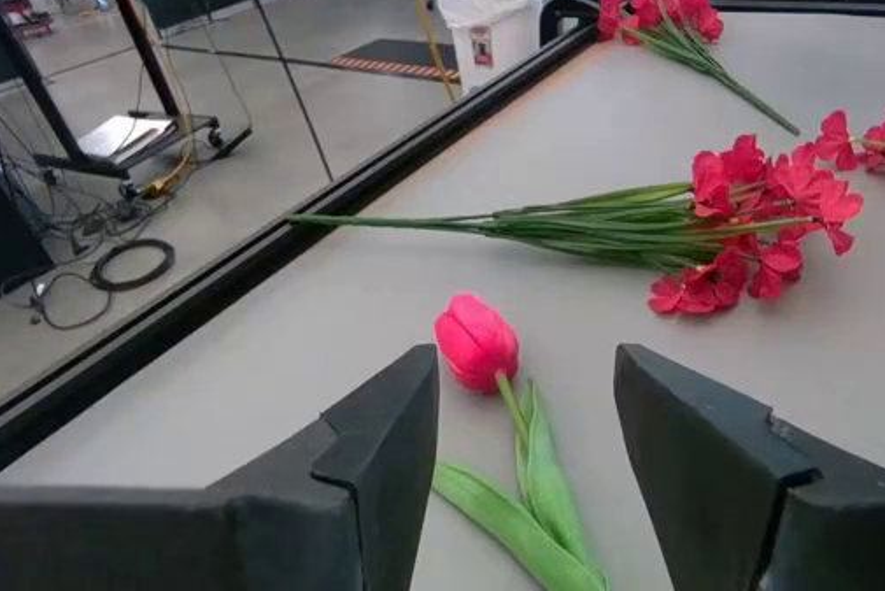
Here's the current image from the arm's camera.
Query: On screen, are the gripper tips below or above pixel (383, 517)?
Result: Above
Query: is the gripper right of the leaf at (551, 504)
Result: No
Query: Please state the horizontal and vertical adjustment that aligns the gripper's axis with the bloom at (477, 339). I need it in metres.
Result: Left 0.010 m and down 0.047 m
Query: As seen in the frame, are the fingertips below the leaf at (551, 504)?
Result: No
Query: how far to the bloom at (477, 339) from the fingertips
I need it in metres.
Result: 0.126 m
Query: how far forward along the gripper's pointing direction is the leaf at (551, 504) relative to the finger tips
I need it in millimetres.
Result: 61 mm
